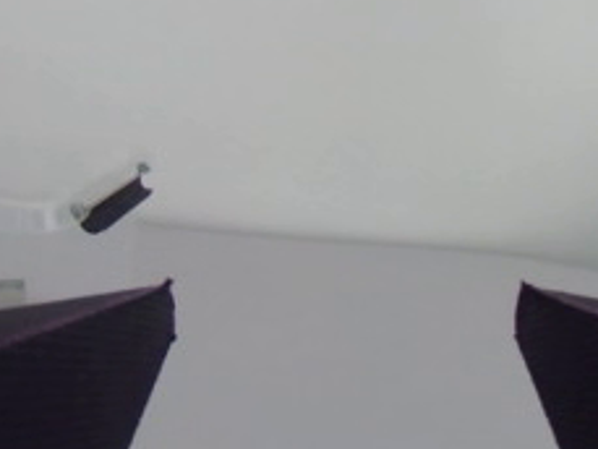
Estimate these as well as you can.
As far as I can tell, the point at [82, 264] is 37 cm from the camera.
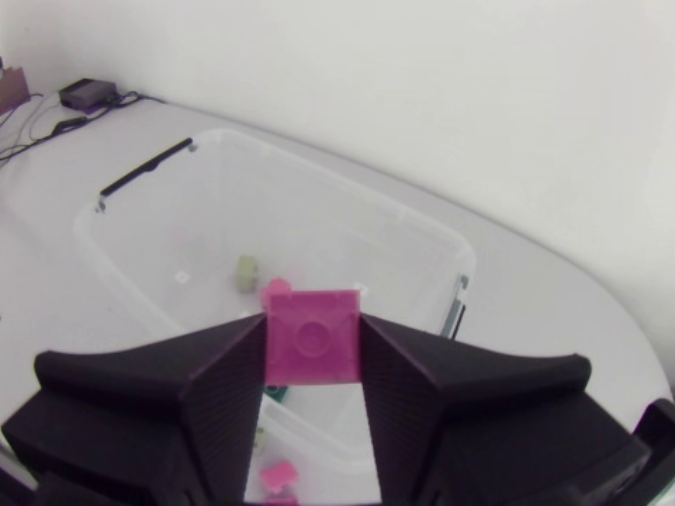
As far as I can tell, the point at [80, 28] is 60 cm from the camera.
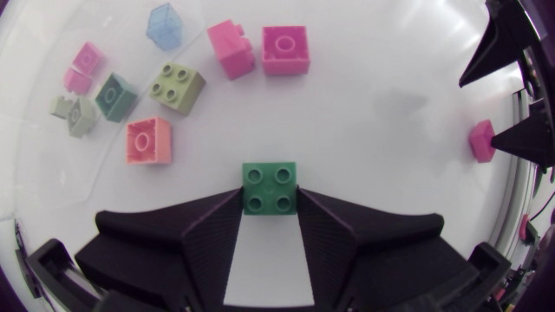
As far as I can tell, the green four-stud brick at [270, 187] is 10 cm from the camera.
